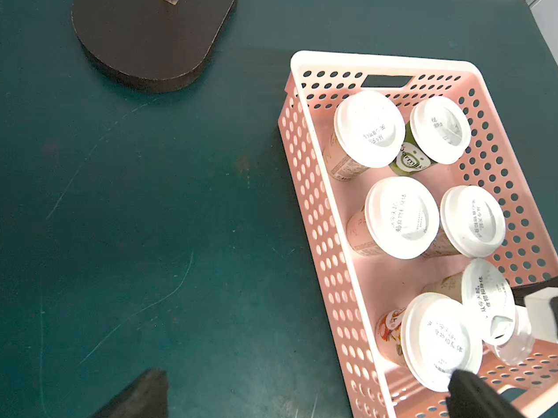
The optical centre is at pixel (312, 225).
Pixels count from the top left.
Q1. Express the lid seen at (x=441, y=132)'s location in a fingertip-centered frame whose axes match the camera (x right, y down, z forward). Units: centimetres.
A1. (14.2, -13.8, 22.2)

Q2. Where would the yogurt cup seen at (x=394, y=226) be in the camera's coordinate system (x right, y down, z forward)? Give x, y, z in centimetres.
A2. (7.5, 0.5, 26.1)

